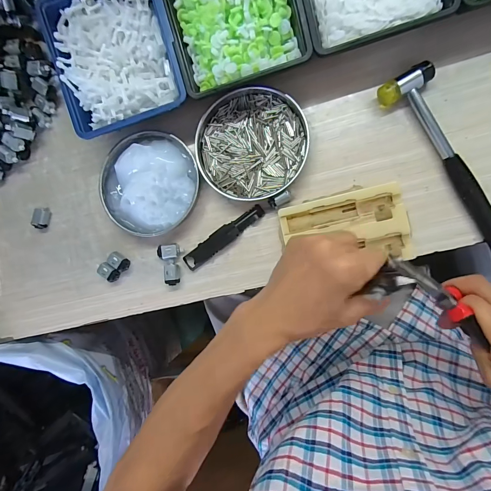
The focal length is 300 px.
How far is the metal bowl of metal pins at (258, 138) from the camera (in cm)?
37.8
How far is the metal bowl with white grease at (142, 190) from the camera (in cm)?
39.3
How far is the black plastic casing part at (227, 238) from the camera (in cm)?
38.8
